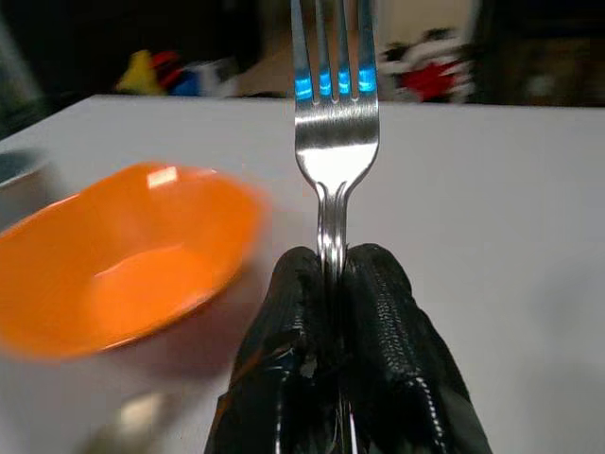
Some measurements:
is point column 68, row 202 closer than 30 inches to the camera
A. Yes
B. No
A
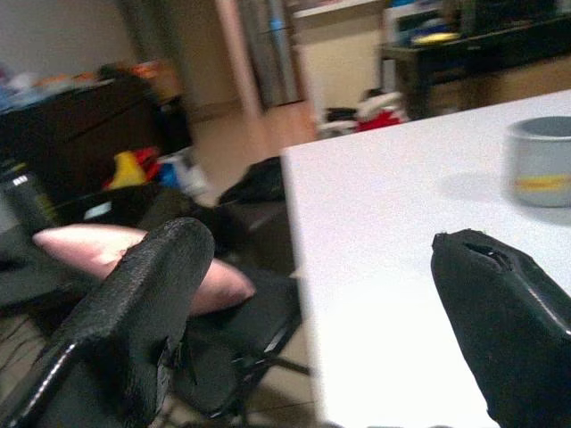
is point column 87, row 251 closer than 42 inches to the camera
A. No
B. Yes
B
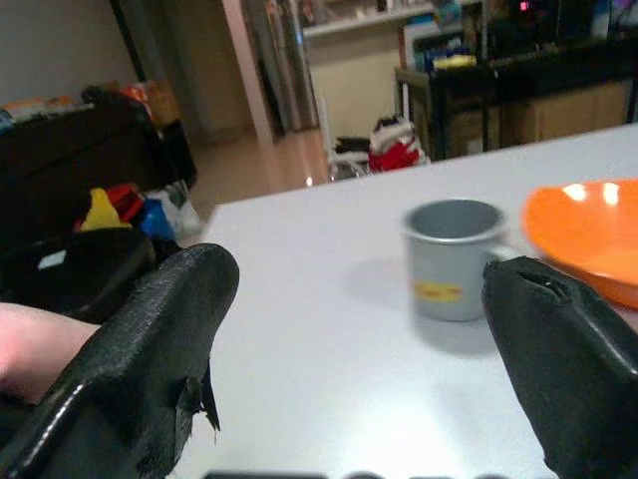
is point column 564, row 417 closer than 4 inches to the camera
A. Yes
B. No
A
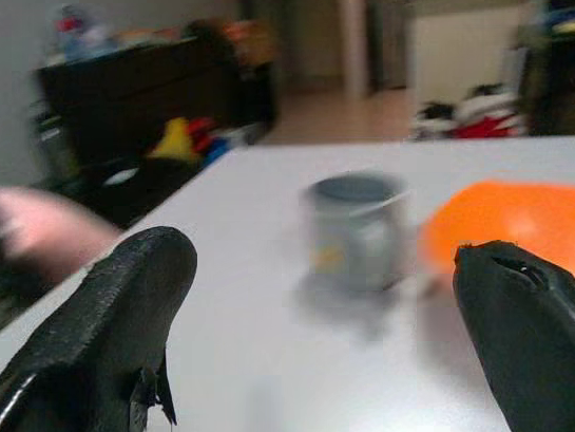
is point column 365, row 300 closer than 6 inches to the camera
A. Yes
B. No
B
